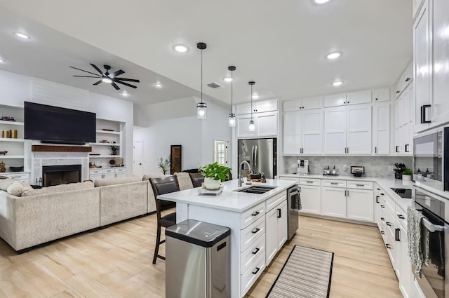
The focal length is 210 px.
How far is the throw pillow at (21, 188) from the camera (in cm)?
301.7
